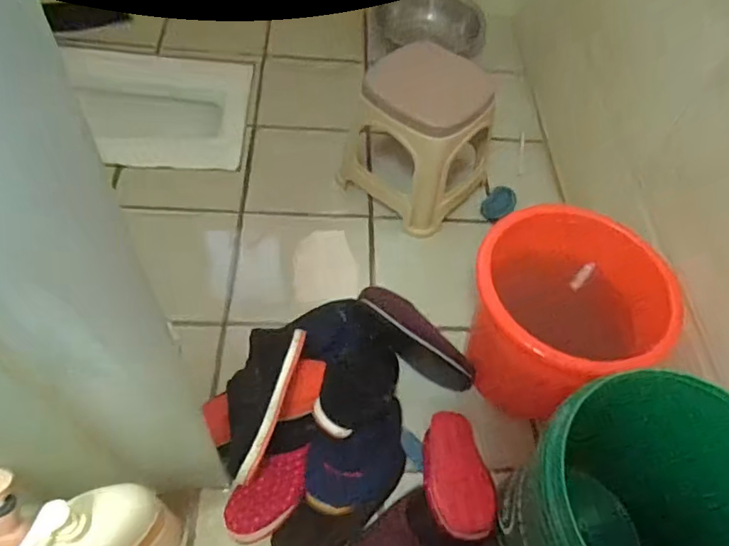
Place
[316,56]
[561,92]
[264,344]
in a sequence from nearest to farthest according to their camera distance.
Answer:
1. [264,344]
2. [561,92]
3. [316,56]

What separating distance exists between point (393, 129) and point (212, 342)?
0.55 metres

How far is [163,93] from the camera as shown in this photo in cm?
143.6

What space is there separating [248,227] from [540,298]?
0.85m

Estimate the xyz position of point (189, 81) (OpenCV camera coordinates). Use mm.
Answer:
(-470, -514, 1482)

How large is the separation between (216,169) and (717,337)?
1089mm

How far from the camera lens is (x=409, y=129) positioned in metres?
1.07

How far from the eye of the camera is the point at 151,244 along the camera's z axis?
1.16 m

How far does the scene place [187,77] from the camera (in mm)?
1490

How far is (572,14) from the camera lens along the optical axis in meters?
1.25

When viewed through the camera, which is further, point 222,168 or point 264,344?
point 222,168

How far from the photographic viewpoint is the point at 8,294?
0.41 metres

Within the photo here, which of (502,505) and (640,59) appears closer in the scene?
(502,505)

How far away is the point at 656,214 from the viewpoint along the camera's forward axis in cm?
96.4

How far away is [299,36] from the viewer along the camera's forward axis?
164.3cm

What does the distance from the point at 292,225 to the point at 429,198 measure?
51.7 centimetres

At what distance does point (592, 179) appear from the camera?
1.18 meters

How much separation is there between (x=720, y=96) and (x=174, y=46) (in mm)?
1364

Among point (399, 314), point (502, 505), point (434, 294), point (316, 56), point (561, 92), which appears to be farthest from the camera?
point (316, 56)

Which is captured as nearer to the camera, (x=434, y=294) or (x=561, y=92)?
(x=561, y=92)

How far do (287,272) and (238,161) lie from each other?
1.249 feet

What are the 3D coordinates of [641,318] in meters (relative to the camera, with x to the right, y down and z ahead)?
(0.472, 0.078, 0.917)

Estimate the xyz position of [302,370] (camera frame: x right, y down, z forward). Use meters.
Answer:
(-0.107, 0.168, 0.941)
